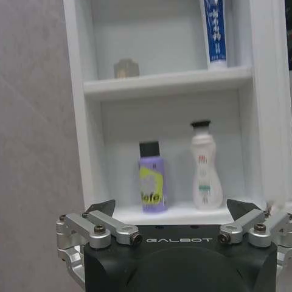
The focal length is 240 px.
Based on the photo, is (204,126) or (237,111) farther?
(237,111)

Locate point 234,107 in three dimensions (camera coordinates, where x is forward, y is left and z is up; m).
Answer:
(0.417, -0.159, 0.070)

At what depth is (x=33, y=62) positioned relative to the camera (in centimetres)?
45.1

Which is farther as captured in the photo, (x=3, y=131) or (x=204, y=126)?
(x=3, y=131)

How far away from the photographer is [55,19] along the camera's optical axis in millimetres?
445

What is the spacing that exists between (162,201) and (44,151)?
0.242 m

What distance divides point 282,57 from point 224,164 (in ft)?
0.629

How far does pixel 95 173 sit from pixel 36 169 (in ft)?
0.479

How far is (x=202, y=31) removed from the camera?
43.6cm

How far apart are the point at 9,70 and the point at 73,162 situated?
0.695 ft

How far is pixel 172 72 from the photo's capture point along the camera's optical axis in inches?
17.59

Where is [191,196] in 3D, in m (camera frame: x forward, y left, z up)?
(0.423, -0.083, -0.092)

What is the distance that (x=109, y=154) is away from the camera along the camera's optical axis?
0.435m

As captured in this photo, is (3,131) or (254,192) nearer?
(254,192)

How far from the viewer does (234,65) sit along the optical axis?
415 millimetres

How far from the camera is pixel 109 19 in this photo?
1.467 ft

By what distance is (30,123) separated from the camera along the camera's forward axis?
454mm
